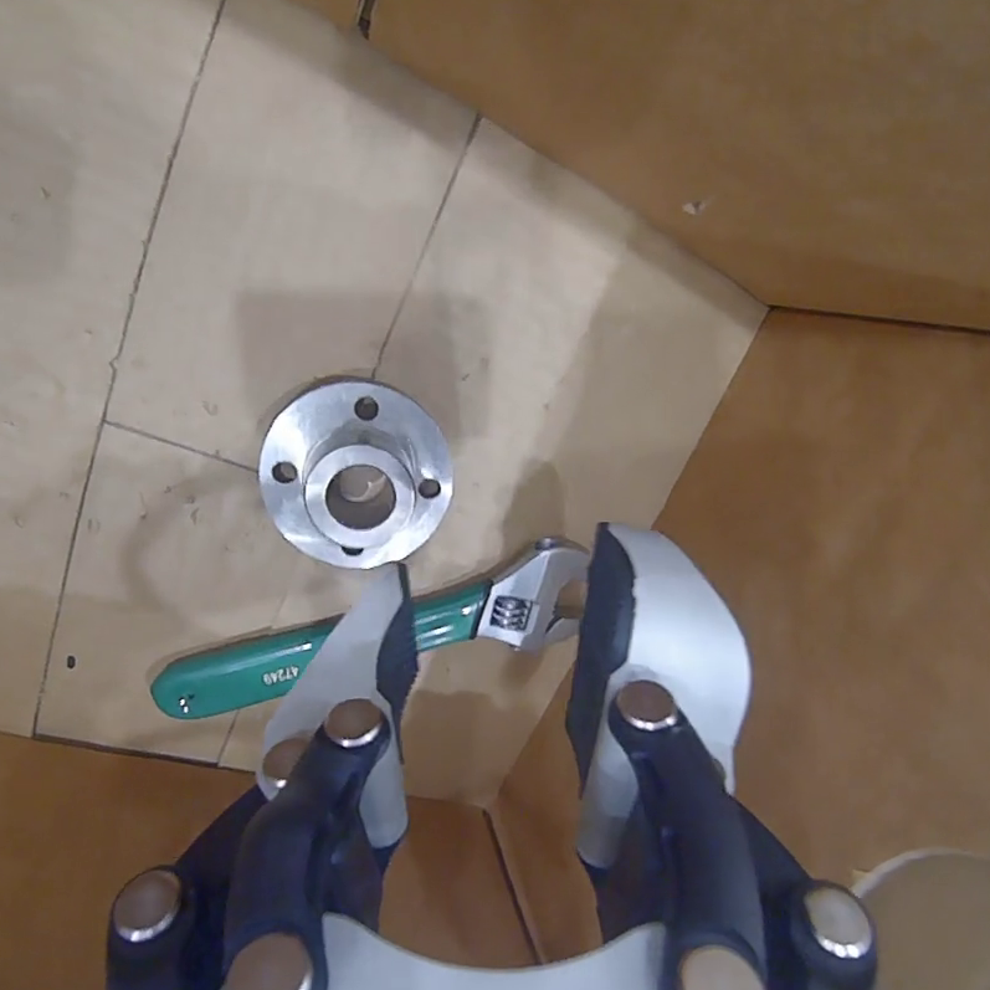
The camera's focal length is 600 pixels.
Let's figure out how wide the round metal flange at [357, 470] is.
(a) 5.6 cm (b) 2.7 cm

a

Distance between the green-handled wrench at [511, 606] and the round metal flange at [357, 470] please
(a) 4.7 cm (b) 7.1 cm

b

If I'm looking through this camera, how far away is the round metal flange at [357, 470]?
(a) 18.6 cm (b) 40.7 cm (c) 8.5 cm (d) 89.4 cm

a

